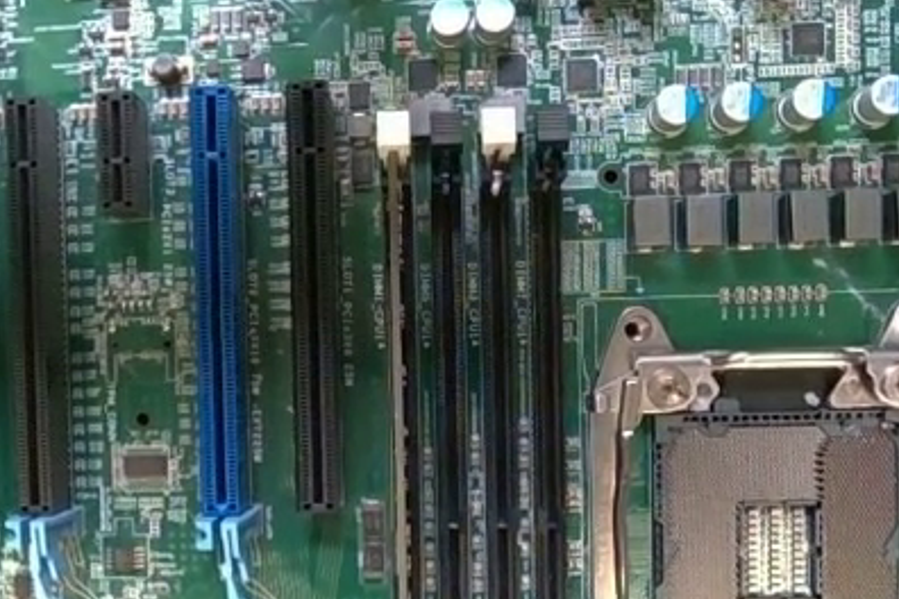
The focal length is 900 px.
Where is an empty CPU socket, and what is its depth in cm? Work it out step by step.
Pixel: (784, 543)
Endpoints: (659, 550), (897, 550)
Size in pixels = 897 - 659 = 238 px
True size ≈ 4.8 cm
Distance = focal length · true size / size in pixels = 900 · 4.8 / 238 = 18.2 cm
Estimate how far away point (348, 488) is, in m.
0.20
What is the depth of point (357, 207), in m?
0.19
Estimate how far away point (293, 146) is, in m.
0.19
